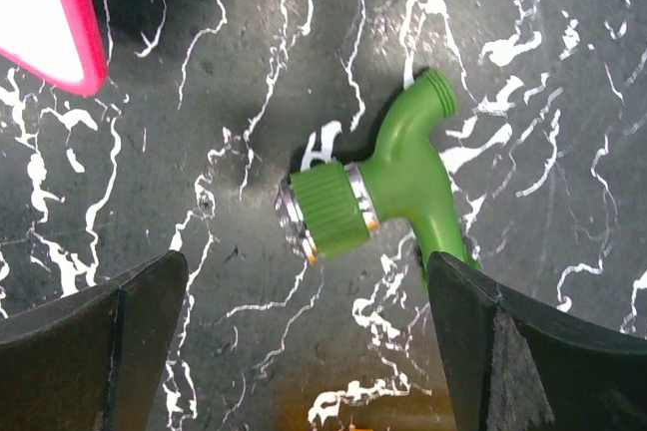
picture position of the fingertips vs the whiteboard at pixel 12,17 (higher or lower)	Lower
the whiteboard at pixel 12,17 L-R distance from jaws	Left: 82 millimetres
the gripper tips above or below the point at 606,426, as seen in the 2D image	Above
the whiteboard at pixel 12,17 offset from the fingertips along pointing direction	40 millimetres
